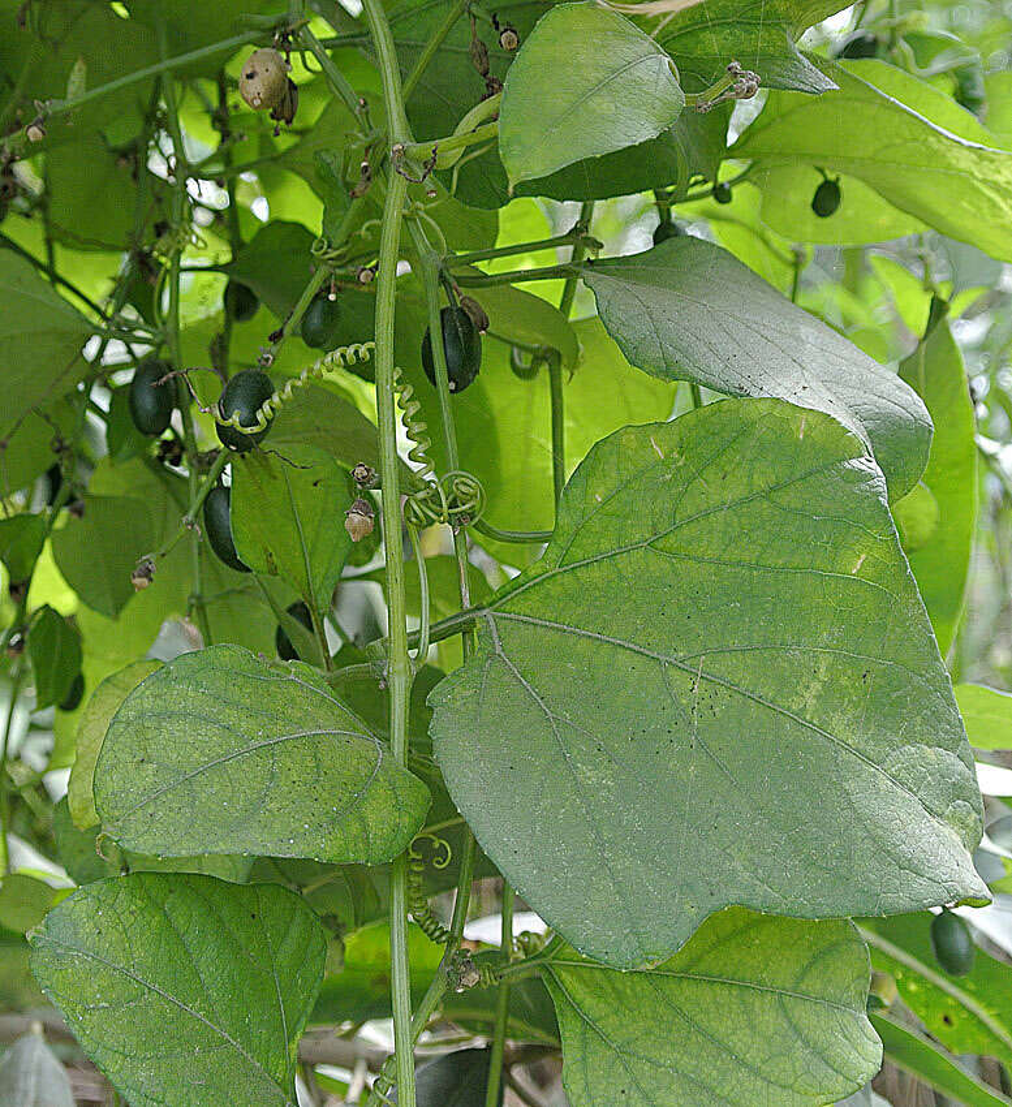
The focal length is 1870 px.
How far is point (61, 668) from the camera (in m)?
0.449
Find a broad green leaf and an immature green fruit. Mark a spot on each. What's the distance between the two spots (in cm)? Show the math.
Broad green leaf: pixel (715, 693), depth ≈ 27.6 cm
Immature green fruit: pixel (222, 526), depth ≈ 35.6 cm
Difference in the image plane ≈ 8.9 cm
Depth difference = 35.6 - 27.6 = 8.0 cm
Total distance = √(difference in the image plane² + depth difference²) = √(8.9² + 8.0²) = 12.0 cm
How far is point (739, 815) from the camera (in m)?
0.267
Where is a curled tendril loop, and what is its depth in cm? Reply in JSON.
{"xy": [298, 382], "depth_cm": 32.2}
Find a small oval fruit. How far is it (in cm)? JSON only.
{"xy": [455, 349], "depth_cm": 33.6}
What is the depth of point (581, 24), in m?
0.273
